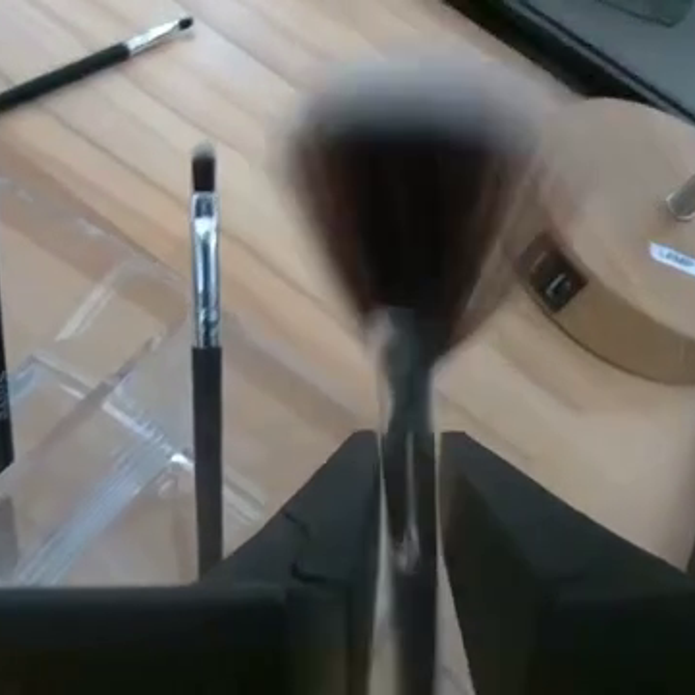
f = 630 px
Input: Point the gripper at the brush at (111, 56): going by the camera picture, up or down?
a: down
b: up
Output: b
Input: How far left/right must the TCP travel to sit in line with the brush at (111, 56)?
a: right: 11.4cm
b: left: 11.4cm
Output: b
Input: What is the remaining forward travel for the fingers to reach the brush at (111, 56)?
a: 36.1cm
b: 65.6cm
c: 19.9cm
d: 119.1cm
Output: c
